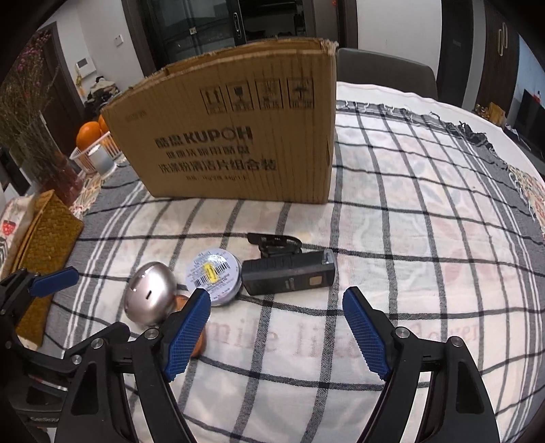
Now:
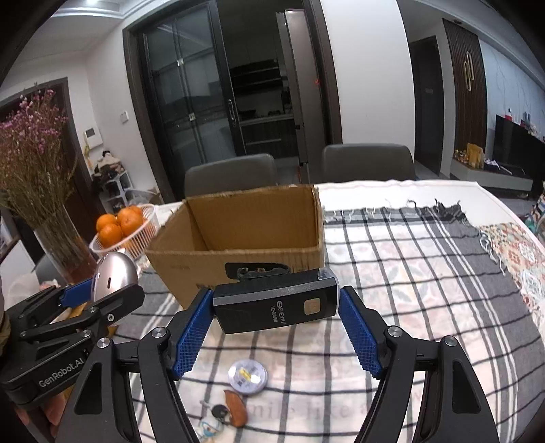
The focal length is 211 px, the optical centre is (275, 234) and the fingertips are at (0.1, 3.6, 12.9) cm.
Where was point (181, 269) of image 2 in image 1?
[138, 119]
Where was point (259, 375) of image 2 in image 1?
[229, 277]
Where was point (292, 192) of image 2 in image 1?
[296, 45]
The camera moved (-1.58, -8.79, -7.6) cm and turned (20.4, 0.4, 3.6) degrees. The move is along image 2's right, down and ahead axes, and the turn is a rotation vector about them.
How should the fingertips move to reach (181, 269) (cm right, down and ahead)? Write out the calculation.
In image 1: (138, 119)
Lens distortion: too large to triangulate
Depth by eye: about 24.7 cm
Right of the camera: about -12.0 cm
Down from the camera: about 4.4 cm
From the fingertips = (right, down, depth) - fingertips = (-12.0, 4.4, 24.7) - (0.1, 3.6, 12.9) = (-12.1, 0.8, 11.8) cm
Between the fingers? no
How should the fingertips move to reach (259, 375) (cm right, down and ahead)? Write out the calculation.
In image 1: (229, 277)
Lens distortion: large, but it mostly cancels out here
Without the rotation = (229, 277) rotated by (-20.4, -0.4, -3.6) degrees = (226, 369)
Parallax in x = 226 - 259 = -33 px
Pixels from centre = 226 - 275 = -49 px
Depth = (focal length * move right - pixels from centre * move ahead) / parallax = (211 * (-1.58) - (-49) * (-7.6)) / (-33) = (-333.38 - 372.4) / (-33) = -705.78 / (-33) = 21.4 cm
Right of the camera: about -2.0 cm
Down from the camera: about 17.1 cm
From the fingertips = (right, down, depth) - fingertips = (-2.0, 17.1, 21.4) - (0.1, 3.6, 12.9) = (-2.1, 13.5, 8.5) cm
Between the fingers? no
